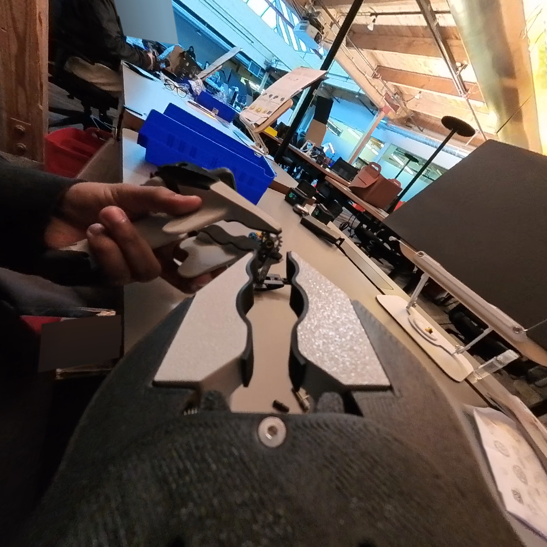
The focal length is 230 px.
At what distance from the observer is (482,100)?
407.2 cm

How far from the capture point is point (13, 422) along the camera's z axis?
131 mm

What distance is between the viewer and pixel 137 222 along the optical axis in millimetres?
185

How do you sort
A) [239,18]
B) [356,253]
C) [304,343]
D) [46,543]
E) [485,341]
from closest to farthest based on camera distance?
[46,543] → [304,343] → [356,253] → [485,341] → [239,18]

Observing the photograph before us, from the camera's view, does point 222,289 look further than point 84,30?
No

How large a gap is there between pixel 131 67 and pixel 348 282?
162.8 centimetres

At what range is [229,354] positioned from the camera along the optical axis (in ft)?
0.23

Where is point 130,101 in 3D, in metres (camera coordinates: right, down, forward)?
(-0.426, -0.512, 0.685)

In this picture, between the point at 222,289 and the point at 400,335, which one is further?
the point at 400,335

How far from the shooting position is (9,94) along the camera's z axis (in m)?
1.22

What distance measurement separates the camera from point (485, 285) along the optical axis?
410 millimetres

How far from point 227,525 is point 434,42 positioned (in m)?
6.63

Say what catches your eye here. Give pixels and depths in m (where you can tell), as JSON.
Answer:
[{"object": "black beam assembly", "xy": [264, 271]}, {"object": "gear", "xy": [273, 241], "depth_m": 0.153}, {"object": "grey desk", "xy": [305, 246], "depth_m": 0.590}]

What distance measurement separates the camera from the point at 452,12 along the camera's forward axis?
2.26 m

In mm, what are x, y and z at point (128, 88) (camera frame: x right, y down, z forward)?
(-523, -668, 827)

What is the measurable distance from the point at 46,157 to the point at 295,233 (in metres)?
1.61

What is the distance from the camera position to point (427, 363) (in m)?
0.44

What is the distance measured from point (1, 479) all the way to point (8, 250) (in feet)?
0.50
